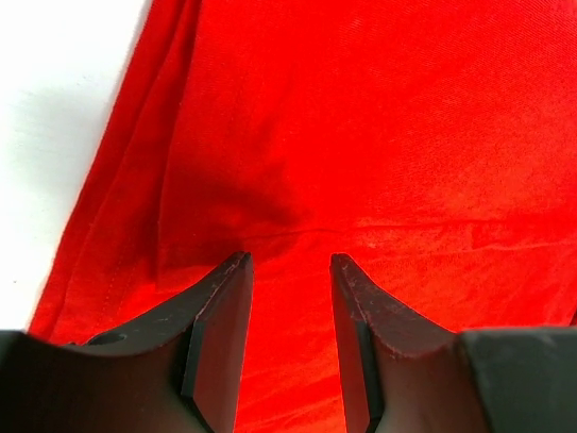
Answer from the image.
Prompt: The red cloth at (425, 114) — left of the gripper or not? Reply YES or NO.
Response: NO

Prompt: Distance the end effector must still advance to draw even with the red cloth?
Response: The fingertips would draw even with the red cloth after a forward move of 0.049 meters.

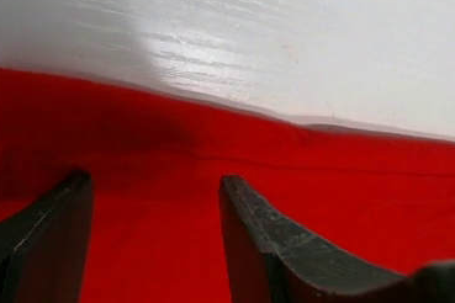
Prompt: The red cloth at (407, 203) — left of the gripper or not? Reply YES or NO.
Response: NO

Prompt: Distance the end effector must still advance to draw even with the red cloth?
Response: The fingertips would draw even with the red cloth after a forward move of 0.043 meters.

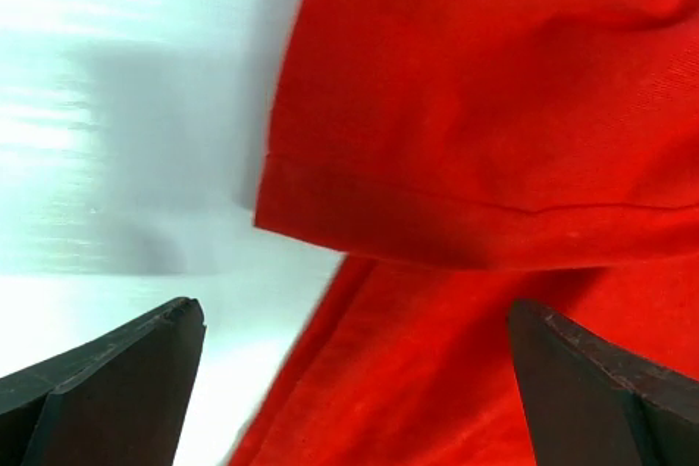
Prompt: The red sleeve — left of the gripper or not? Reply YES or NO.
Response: NO

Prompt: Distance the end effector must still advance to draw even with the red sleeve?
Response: The fingertips would draw even with the red sleeve after a forward move of 0.033 meters.

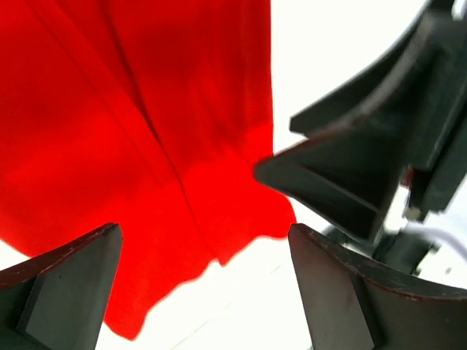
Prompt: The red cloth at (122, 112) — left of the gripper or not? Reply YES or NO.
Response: YES

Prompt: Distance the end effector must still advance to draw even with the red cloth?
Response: The fingertips would draw even with the red cloth after a forward move of 0.076 meters.

